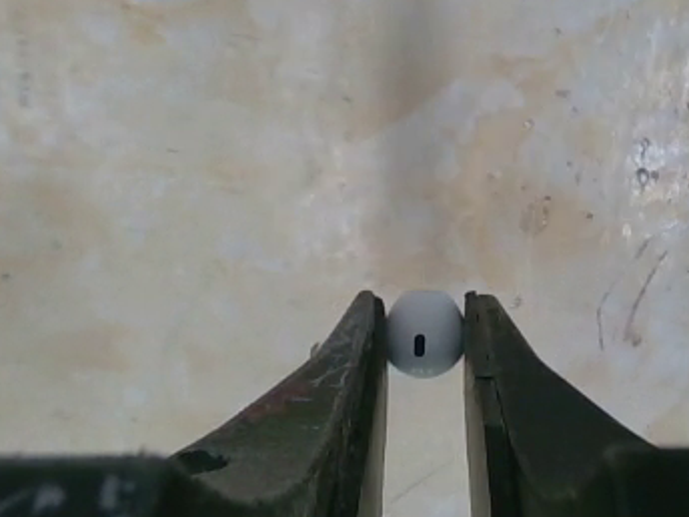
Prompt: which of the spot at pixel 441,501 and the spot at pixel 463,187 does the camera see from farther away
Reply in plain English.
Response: the spot at pixel 441,501

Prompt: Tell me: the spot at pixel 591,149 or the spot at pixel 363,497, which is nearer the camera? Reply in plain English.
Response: I'd say the spot at pixel 363,497.

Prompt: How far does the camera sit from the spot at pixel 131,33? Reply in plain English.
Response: The depth is 0.176 meters.

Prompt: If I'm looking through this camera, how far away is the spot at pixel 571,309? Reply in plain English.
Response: Somewhere near 0.187 meters.

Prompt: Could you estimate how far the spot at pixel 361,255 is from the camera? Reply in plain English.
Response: 0.189 meters or so.

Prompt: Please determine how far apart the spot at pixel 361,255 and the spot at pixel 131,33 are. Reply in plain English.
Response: It's about 0.071 meters.

